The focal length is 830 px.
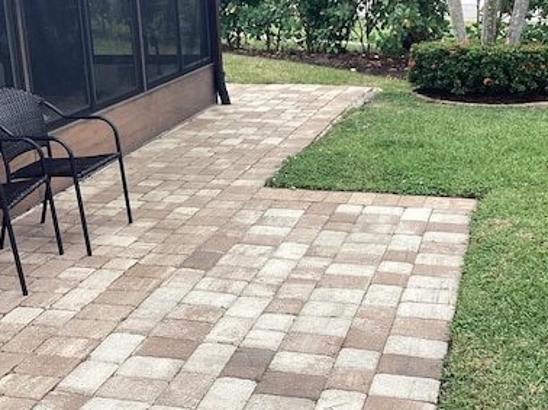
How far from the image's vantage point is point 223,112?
8.32 meters

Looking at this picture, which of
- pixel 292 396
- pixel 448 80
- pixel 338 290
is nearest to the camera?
pixel 292 396

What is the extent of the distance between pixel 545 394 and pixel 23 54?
3.81 m

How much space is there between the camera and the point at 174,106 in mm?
7646

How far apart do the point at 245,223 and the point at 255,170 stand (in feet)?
4.10

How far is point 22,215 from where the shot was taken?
5238 mm

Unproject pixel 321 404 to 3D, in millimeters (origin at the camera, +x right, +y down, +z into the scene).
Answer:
(166, 705, 2977)

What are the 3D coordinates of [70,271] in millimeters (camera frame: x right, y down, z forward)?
(-1047, 342, 4261)

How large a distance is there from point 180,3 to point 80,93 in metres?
2.16

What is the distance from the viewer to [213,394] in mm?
3063

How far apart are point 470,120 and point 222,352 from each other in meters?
4.71

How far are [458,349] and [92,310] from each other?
163cm

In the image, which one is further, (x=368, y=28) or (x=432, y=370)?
(x=368, y=28)

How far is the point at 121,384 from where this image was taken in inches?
124

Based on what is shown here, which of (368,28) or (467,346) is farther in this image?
(368,28)

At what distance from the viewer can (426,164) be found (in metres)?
6.02

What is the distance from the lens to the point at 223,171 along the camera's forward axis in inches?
241

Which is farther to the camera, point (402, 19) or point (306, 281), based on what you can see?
point (402, 19)

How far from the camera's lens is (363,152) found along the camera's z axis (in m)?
6.42

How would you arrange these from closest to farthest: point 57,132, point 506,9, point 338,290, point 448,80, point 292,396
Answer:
point 292,396 → point 338,290 → point 57,132 → point 448,80 → point 506,9

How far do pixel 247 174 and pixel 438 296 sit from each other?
245 cm

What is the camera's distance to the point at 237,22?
12032 mm

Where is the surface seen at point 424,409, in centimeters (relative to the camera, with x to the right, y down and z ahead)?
(52, 71, 293)
